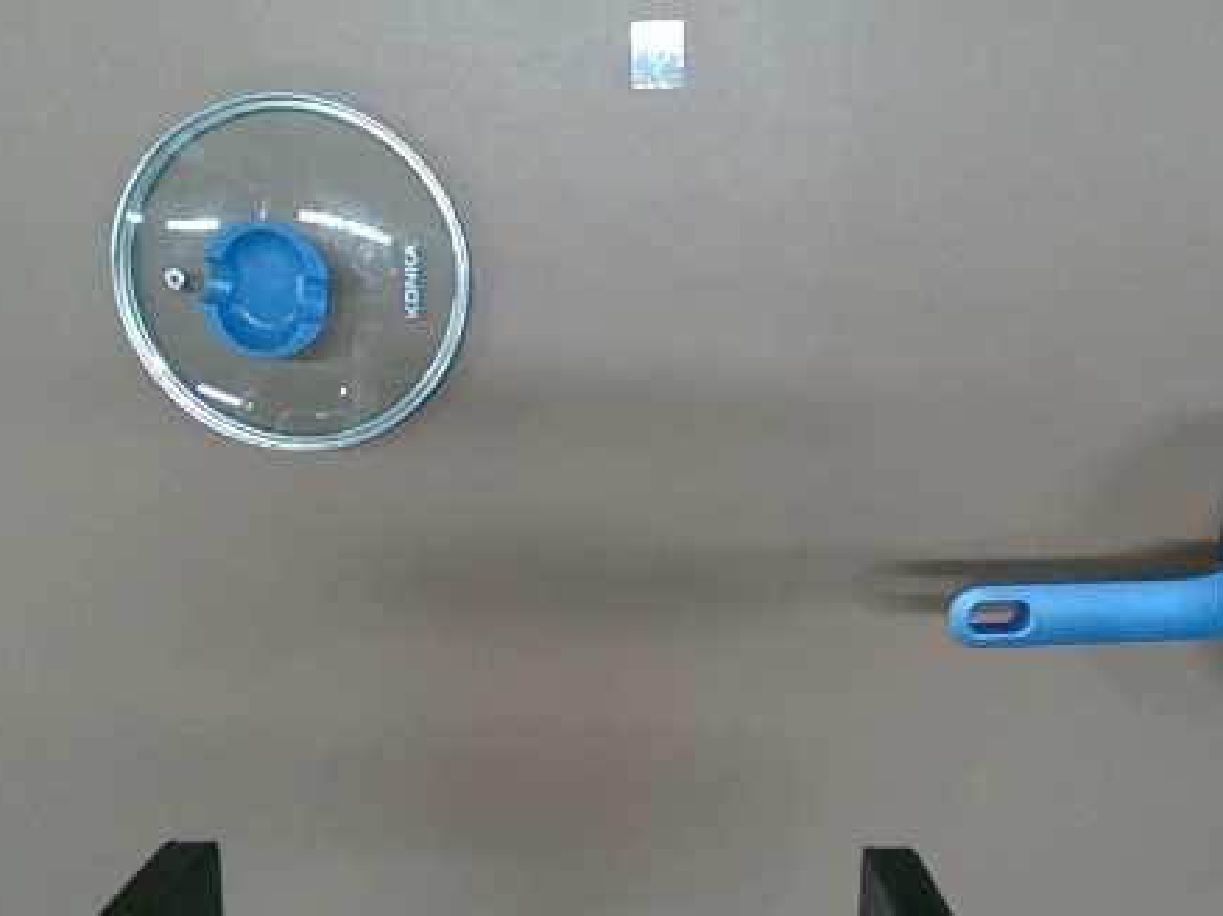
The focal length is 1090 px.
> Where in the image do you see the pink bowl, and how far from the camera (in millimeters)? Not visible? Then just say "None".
None
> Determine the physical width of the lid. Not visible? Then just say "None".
roughly 169mm
